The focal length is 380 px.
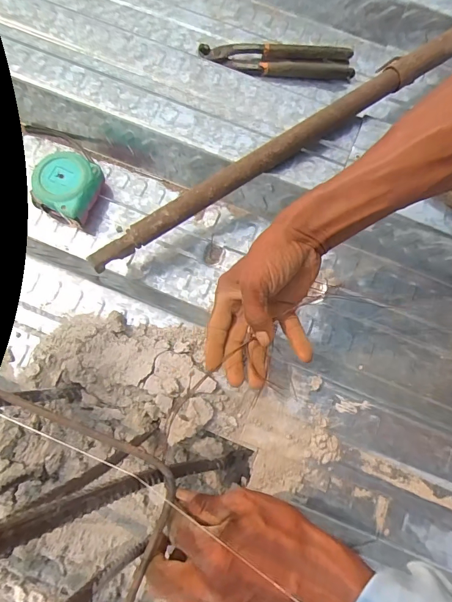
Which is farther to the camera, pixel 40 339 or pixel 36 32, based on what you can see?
pixel 36 32

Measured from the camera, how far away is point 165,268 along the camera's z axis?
0.480 m

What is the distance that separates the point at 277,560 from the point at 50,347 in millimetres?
292

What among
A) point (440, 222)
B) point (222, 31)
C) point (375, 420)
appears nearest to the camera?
point (375, 420)

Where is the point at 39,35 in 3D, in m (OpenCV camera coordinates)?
(-0.247, -0.351, 0.502)

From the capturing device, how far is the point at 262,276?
319mm

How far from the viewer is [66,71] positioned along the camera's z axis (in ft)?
1.597

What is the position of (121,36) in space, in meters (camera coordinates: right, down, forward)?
(-0.139, -0.351, 0.503)

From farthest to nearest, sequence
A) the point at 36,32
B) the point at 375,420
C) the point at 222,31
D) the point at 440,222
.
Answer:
the point at 222,31, the point at 36,32, the point at 440,222, the point at 375,420

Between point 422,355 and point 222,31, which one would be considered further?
point 222,31

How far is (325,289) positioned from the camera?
18.74 inches

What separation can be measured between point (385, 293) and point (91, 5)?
607mm

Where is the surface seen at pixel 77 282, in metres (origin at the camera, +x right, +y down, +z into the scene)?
(-0.163, -0.020, 0.416)

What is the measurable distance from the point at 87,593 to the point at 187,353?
211 millimetres

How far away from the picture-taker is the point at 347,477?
38.5 centimetres

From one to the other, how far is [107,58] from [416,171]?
420 millimetres

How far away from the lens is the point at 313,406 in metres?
0.395

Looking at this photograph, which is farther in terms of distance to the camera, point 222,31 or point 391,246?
point 222,31

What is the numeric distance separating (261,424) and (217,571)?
150 mm

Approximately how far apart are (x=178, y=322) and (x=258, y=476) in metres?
0.177

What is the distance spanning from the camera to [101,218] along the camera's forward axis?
49.1cm

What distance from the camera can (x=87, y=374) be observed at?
395mm

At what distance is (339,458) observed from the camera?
387 mm
